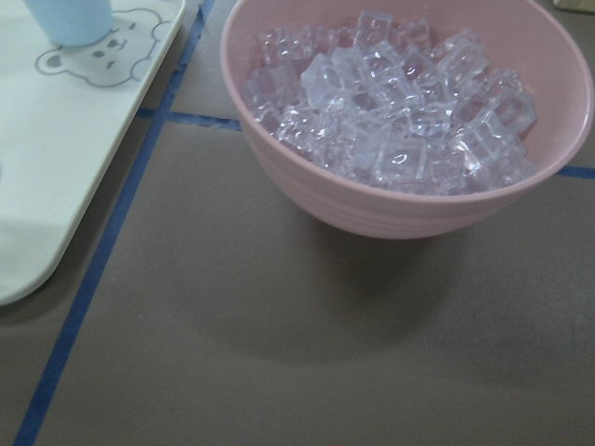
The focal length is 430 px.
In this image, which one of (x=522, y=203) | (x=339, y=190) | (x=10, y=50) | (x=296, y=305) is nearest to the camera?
(x=339, y=190)

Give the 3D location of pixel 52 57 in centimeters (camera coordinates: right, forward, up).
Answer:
(-20.6, 36.1, 14.1)

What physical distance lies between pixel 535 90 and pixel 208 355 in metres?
0.252

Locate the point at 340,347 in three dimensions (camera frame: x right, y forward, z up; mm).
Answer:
(24, 246, -69)

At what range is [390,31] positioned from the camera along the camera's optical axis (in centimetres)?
30.4

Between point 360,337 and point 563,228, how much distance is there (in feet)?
0.545

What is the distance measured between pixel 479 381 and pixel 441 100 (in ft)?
0.553

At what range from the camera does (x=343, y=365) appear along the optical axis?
241mm

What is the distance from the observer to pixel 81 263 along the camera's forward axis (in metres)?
0.266

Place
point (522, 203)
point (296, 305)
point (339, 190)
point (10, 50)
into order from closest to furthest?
point (339, 190) → point (296, 305) → point (522, 203) → point (10, 50)

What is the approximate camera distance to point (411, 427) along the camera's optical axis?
22.6 centimetres

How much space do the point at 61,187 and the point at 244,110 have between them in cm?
16.3

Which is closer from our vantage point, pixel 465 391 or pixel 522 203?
pixel 465 391

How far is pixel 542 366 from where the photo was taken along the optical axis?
0.246 m

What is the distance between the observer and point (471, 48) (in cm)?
28.4

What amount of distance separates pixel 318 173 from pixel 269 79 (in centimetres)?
9.9

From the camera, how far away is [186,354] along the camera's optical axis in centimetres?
24.0

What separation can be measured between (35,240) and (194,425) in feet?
0.504

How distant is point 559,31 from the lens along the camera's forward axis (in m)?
0.248

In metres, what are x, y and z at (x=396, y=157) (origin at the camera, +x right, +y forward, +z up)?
(0.054, 0.237, 0.037)

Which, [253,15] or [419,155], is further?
[253,15]

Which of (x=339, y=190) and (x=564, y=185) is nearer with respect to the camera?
(x=339, y=190)

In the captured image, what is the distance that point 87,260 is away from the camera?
268 millimetres
